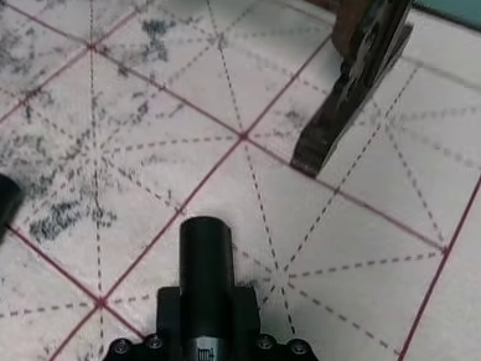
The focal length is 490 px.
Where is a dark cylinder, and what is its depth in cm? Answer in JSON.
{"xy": [206, 241], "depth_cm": 17.0}
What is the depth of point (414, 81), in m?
0.253
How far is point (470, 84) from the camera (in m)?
0.252
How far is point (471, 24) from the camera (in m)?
0.281
